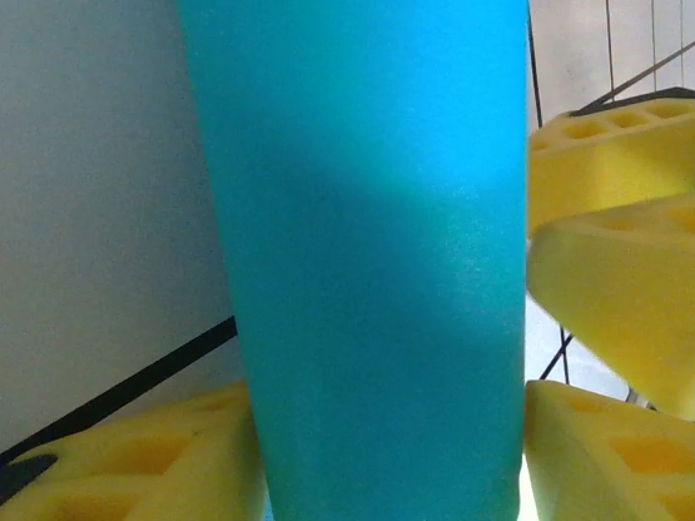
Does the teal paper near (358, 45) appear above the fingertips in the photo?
yes
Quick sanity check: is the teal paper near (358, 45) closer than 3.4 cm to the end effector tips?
no
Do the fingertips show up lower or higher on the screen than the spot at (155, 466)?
higher
